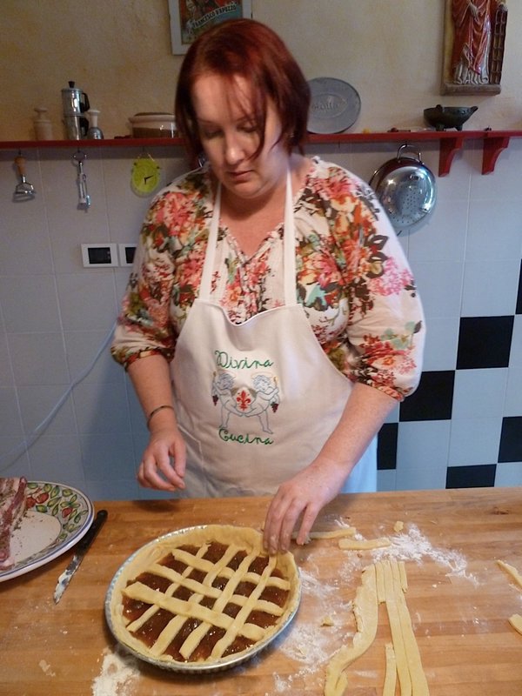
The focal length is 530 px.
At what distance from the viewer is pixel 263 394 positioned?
0.95 meters

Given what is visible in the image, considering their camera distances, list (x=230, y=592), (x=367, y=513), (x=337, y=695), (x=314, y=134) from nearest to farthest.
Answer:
(x=337, y=695), (x=230, y=592), (x=367, y=513), (x=314, y=134)

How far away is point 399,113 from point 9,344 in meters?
1.37

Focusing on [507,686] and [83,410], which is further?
[83,410]

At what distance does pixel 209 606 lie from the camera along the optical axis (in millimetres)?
714

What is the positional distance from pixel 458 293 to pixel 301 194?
0.90m

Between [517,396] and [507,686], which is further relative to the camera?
[517,396]

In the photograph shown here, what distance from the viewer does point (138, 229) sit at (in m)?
1.58

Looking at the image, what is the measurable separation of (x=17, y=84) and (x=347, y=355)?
1228 millimetres

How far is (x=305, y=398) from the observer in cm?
97

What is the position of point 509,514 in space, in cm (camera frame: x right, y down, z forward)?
(41, 28, 88)

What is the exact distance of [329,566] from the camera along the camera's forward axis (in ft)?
2.58

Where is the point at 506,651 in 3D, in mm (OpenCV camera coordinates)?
(296, 365, 639)

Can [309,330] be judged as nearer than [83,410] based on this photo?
Yes

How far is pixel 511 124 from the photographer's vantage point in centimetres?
155

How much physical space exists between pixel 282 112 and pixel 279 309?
316 millimetres

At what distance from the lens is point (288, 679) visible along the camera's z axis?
0.62 meters

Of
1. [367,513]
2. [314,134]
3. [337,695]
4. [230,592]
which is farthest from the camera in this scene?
[314,134]

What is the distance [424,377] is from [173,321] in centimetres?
101

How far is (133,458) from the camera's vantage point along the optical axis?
1.80 meters

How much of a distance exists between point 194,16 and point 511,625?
1.55 metres

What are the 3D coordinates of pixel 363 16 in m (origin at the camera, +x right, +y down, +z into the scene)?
(0.28, -0.91, 1.46)

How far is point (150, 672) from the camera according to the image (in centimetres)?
63
